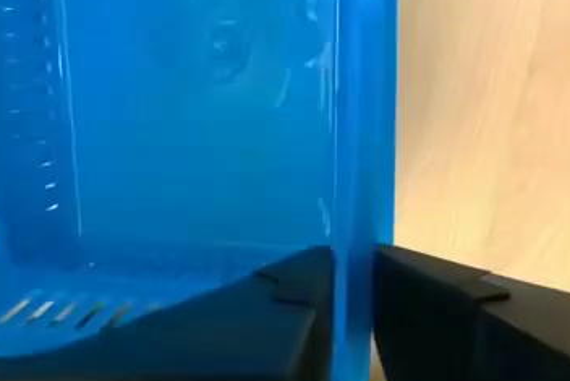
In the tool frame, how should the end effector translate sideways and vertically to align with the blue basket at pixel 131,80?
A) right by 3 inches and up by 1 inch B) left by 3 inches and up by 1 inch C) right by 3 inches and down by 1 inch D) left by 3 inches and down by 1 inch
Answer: B)
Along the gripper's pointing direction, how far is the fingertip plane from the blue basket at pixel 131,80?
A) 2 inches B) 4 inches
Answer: B)
